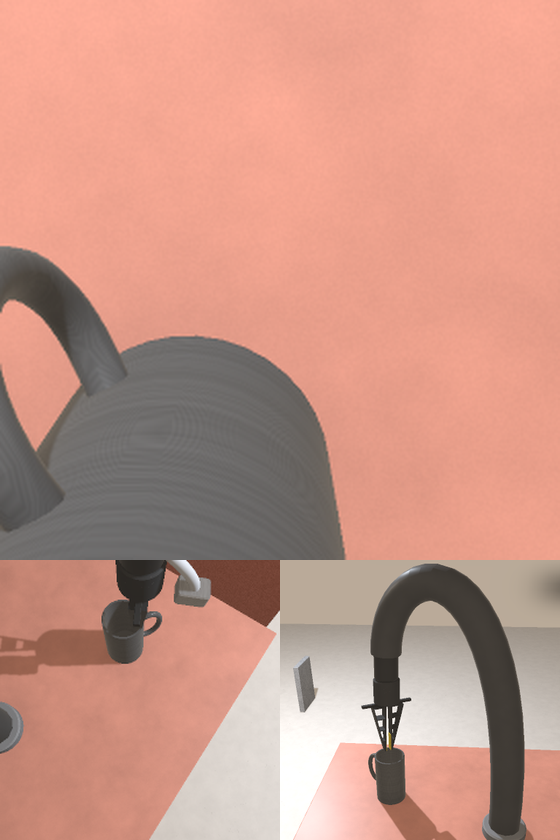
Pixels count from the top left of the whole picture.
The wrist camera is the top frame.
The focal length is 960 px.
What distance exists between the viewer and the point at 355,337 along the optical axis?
0.231m

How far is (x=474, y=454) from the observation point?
0.775 ft

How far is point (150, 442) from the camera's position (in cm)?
15.9

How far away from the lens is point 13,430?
0.441 feet

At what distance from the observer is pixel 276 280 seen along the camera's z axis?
0.228m

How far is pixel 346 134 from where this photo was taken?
0.222m

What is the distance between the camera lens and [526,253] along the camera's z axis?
22.7cm
